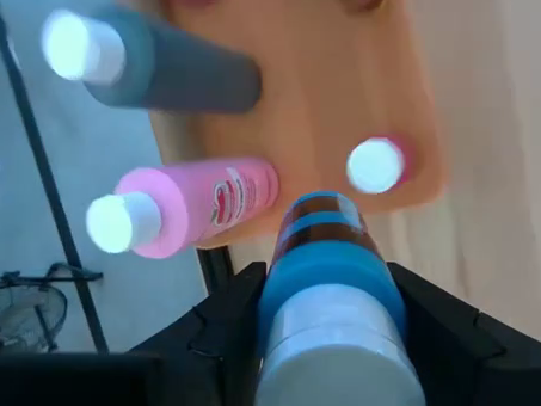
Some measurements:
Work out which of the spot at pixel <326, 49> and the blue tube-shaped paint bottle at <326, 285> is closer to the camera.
The blue tube-shaped paint bottle at <326, 285> is nearer the lens.
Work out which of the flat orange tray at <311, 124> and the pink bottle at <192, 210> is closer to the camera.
The pink bottle is nearer the lens.
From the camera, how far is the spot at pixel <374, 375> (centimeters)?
Looks like 6.0 centimeters.
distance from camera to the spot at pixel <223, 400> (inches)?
The spot at pixel <223, 400> sits about 2.4 inches away.
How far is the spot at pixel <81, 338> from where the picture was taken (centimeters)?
It's 171.8 centimeters away.
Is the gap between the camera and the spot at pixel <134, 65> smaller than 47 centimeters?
yes
